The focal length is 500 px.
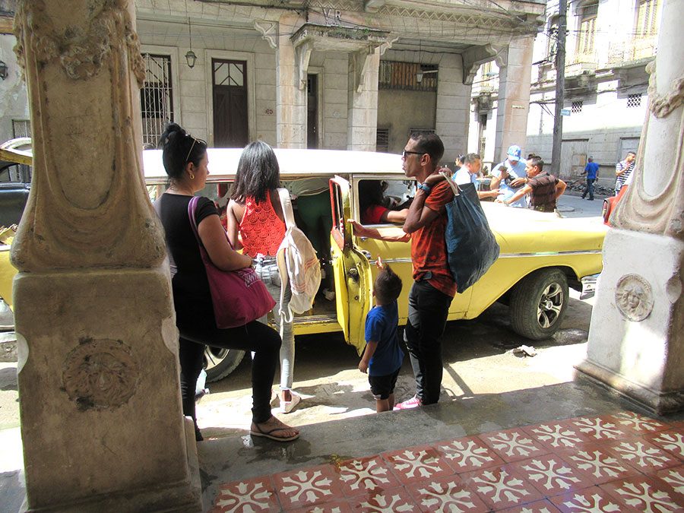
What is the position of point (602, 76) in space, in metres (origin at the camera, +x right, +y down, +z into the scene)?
(12.11, -8.38, 23.31)

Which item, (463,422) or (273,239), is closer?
(463,422)

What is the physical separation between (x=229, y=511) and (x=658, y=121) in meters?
2.96

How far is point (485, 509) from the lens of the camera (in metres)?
2.08

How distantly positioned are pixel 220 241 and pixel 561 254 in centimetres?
406

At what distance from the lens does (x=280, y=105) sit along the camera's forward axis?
11.1 m

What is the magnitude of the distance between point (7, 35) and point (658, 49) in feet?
40.5

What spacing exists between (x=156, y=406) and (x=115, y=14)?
141cm

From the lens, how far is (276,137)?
13.6 meters

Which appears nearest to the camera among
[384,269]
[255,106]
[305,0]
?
[384,269]

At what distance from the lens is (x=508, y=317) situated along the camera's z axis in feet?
20.3

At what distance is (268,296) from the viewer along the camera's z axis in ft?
8.23

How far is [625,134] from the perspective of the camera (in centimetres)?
2291

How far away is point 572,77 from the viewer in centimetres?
2406

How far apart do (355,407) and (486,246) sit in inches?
69.6

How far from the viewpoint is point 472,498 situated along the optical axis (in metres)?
2.15

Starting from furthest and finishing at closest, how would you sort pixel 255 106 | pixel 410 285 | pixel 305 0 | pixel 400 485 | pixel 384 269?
pixel 255 106 → pixel 305 0 → pixel 410 285 → pixel 384 269 → pixel 400 485

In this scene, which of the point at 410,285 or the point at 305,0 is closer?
the point at 410,285

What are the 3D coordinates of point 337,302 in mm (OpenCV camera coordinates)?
(-42, 389, 4273)

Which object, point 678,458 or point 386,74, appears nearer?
point 678,458

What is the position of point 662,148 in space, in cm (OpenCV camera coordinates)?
(178, -60, 279)

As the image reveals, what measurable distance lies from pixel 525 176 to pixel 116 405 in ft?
26.6

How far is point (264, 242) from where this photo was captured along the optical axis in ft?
11.8
